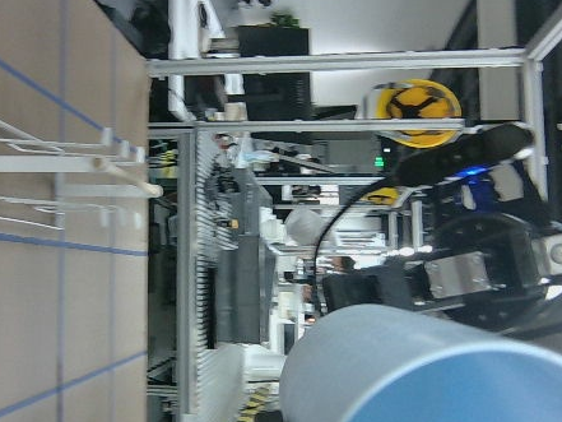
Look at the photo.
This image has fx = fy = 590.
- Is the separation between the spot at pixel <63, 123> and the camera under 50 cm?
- no
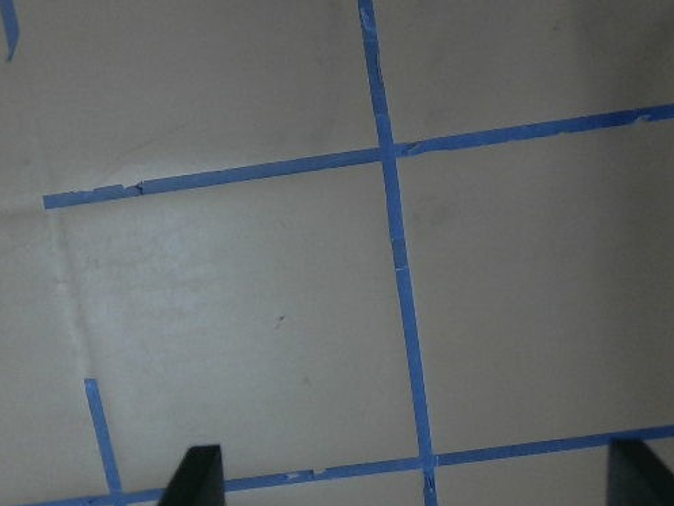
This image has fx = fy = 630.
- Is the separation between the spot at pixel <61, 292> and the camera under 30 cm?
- no
